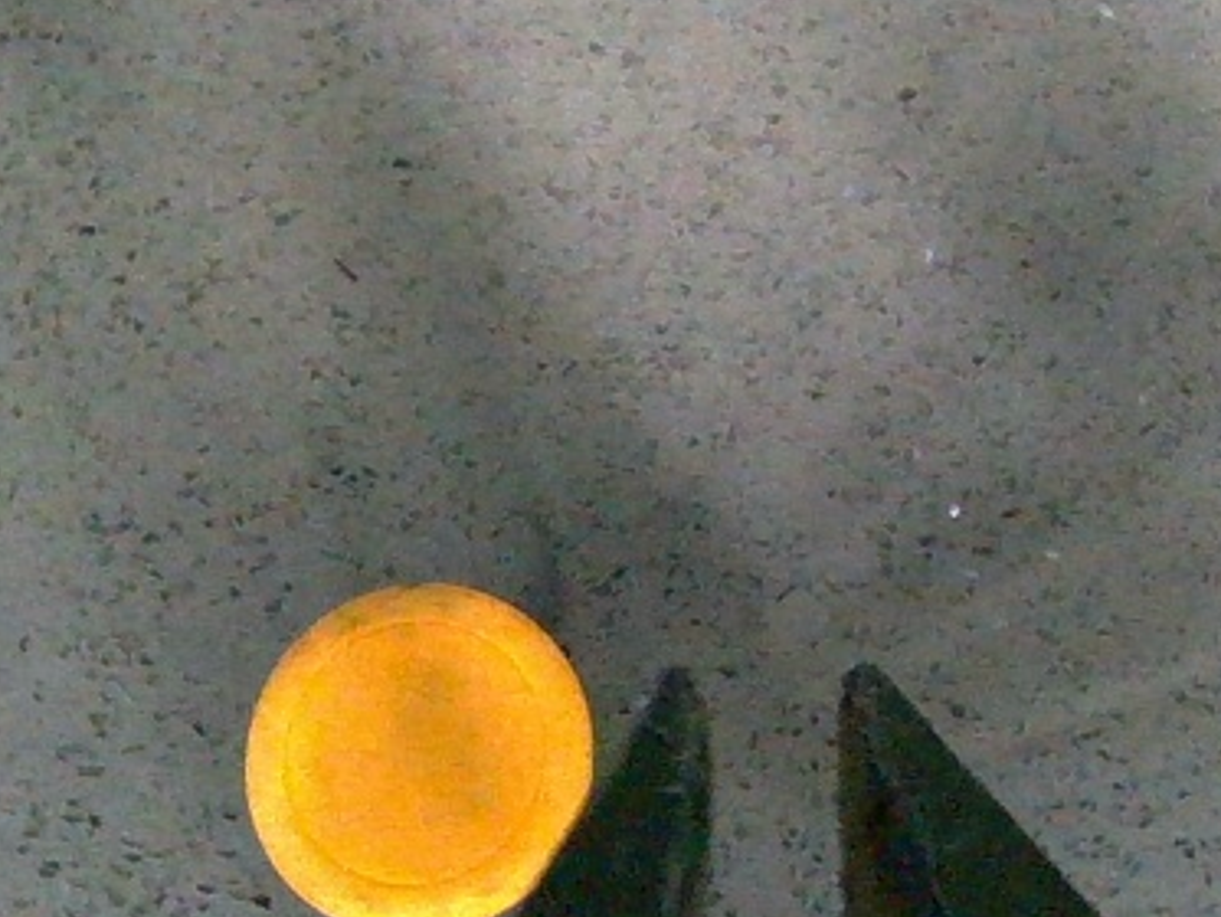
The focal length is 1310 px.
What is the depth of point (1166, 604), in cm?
21.3
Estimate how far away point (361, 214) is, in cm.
22.9
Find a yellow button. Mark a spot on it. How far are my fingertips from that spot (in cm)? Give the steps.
Where the fingertips would meet: at (771, 705), depth ≈ 10.0 cm
Yellow button: at (423, 738), depth ≈ 14.4 cm
Forward = object depth − fingertip depth = 14.4 − 10.0 = 4.4 cm
Right of the fingertips ≈ -3.5 cm
Down from the fingertips ≈ 1.4 cm
Total distance = √(forward² + right² + down²) = √(4.4² + (-3.5)² + 1.4²) = 5.8 cm
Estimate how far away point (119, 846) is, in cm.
19.2
